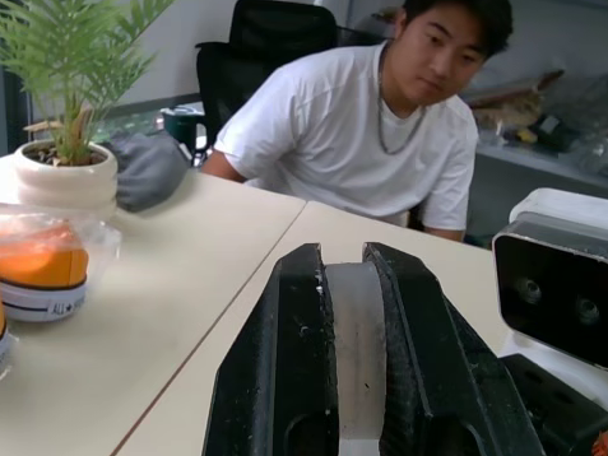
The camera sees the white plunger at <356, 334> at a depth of 7.8 cm.
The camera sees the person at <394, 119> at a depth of 99.6 cm.
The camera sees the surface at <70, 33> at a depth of 38.6 cm.
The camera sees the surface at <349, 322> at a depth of 7.8 cm.
